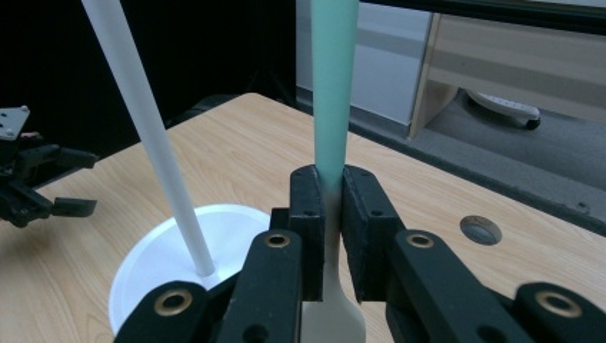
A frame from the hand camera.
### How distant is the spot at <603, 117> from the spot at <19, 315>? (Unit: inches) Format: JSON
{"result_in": 63.1}

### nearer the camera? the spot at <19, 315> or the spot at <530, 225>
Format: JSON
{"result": "spot at <19, 315>"}

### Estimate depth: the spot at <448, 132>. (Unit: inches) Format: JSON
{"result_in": 65.9}

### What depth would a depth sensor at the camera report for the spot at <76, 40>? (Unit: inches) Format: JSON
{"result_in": 44.6}

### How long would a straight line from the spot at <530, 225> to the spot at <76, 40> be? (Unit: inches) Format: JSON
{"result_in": 57.2}

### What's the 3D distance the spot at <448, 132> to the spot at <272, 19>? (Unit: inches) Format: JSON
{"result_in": 42.4}

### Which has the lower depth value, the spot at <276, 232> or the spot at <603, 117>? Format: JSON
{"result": "spot at <276, 232>"}

